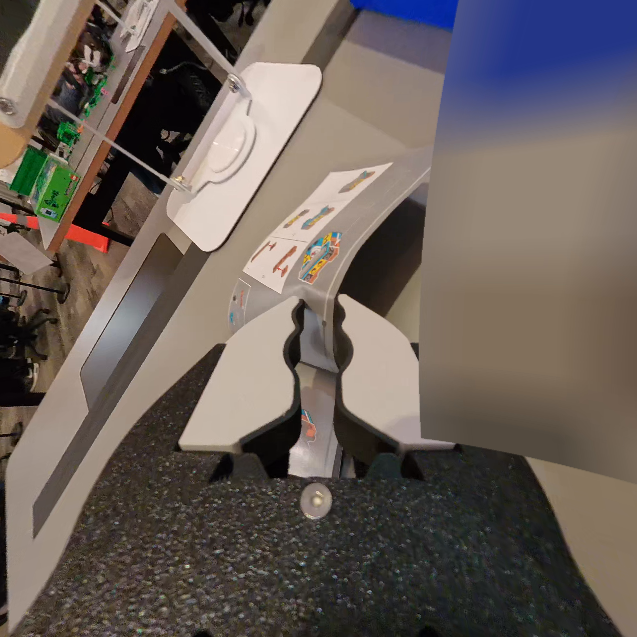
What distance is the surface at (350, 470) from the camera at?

0.171 m

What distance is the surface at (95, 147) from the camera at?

1.117 m

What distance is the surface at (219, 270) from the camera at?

0.287 m

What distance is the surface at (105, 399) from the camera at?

0.352 m

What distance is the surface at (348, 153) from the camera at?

0.231 m

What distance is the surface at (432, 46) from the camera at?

0.212 m

